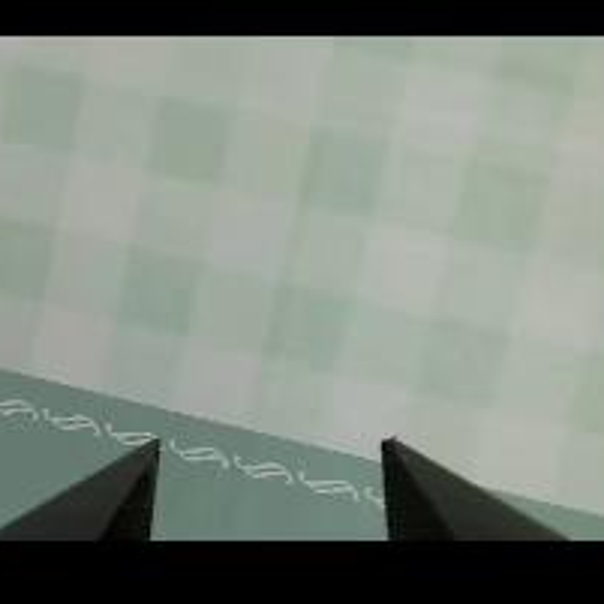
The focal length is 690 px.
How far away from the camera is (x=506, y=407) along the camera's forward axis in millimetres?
353

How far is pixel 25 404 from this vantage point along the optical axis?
1.183ft

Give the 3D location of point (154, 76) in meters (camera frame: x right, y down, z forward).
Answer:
(-0.075, -0.114, 0.351)

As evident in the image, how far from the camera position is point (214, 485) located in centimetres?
36.1

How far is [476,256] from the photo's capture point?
1.145 feet

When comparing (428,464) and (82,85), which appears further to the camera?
(82,85)

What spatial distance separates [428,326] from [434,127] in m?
0.098

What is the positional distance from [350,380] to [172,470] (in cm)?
10.6

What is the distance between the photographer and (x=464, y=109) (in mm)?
345

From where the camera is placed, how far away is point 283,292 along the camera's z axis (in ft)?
1.160

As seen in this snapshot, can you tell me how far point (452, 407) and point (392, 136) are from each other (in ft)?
0.458

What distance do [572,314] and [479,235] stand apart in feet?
0.197

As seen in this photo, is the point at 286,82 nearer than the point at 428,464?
No

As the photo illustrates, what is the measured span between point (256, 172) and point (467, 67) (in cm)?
11.4

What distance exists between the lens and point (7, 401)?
361mm

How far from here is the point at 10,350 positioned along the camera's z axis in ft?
1.182

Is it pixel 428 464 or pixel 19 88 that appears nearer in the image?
pixel 428 464

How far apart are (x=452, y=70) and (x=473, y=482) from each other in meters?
0.206

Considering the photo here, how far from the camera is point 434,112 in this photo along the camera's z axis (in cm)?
34.6

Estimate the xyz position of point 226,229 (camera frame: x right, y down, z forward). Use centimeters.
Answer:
(-3.9, -3.7, 35.3)

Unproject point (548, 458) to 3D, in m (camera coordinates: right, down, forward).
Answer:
(0.124, 0.079, 0.354)
